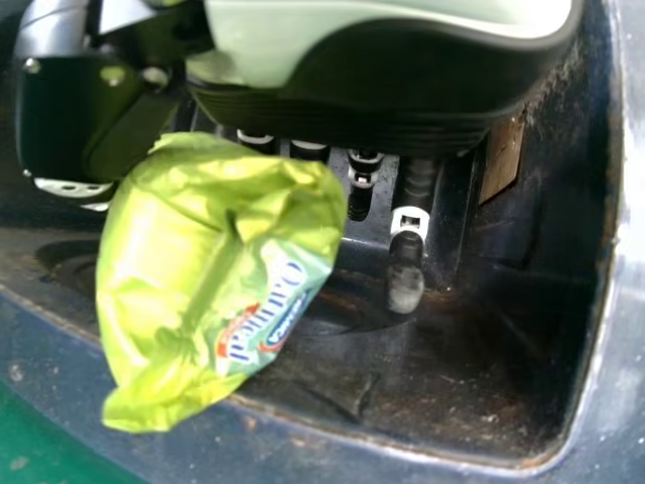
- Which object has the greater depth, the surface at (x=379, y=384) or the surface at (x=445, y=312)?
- Farther: the surface at (x=445, y=312)
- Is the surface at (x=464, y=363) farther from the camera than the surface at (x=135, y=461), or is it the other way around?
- It's the surface at (x=464, y=363).
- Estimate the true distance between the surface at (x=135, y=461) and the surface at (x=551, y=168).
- About 14.8 cm apart.
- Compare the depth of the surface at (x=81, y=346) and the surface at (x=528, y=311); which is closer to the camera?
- Looks like the surface at (x=81, y=346).
